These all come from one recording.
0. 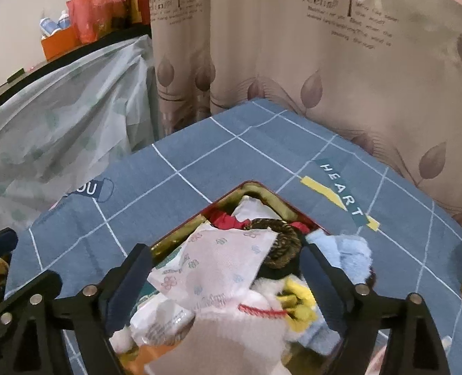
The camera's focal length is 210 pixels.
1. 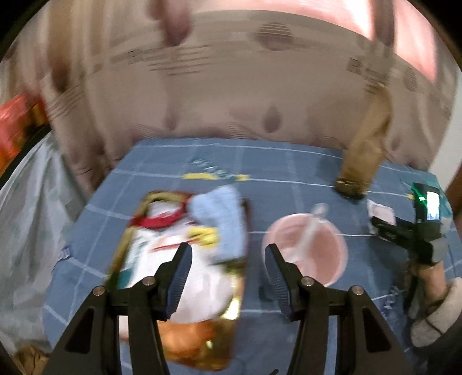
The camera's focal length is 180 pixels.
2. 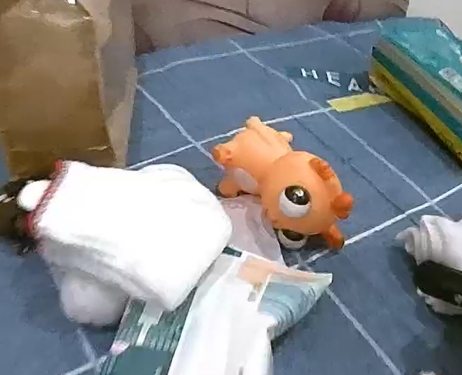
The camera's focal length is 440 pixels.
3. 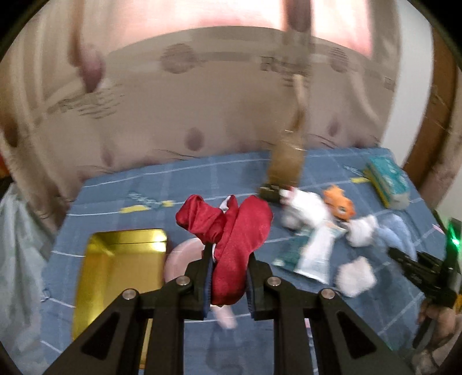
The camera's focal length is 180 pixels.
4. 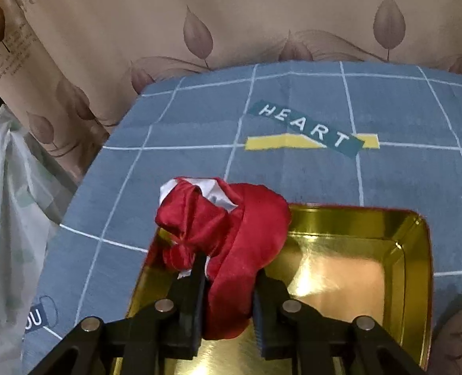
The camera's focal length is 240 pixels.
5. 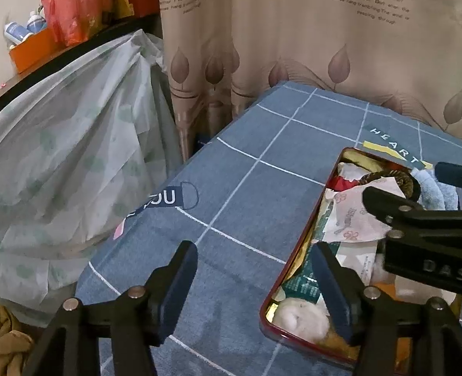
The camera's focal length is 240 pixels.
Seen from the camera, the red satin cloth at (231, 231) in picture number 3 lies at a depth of 10.5 cm.
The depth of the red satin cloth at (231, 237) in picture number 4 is 10.0 cm.
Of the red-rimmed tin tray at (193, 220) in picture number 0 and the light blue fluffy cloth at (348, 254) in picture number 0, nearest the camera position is the light blue fluffy cloth.
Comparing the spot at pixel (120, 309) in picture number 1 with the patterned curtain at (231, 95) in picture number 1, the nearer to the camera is the spot at pixel (120, 309) in picture number 1.
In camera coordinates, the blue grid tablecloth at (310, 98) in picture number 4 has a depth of 26.3 cm.
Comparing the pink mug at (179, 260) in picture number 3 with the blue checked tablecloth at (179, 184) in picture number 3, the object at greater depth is the blue checked tablecloth.
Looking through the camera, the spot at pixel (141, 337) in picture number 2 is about 16.8 cm away.
